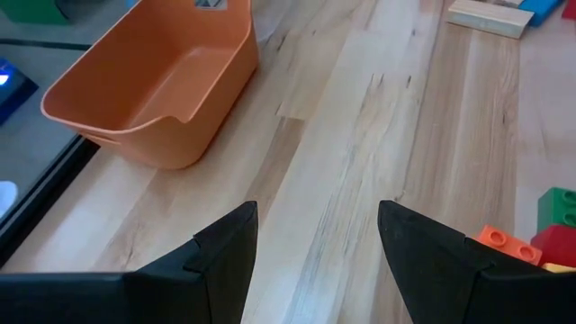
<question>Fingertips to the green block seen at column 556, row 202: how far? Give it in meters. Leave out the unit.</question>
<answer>0.179</answer>
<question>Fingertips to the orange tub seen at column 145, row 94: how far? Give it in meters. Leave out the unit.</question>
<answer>0.322</answer>
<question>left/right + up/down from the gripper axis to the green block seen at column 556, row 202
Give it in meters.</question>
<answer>right by 0.161 and down by 0.032</answer>
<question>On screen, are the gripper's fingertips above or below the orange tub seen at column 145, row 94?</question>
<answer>below</answer>
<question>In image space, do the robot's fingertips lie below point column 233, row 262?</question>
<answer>no</answer>
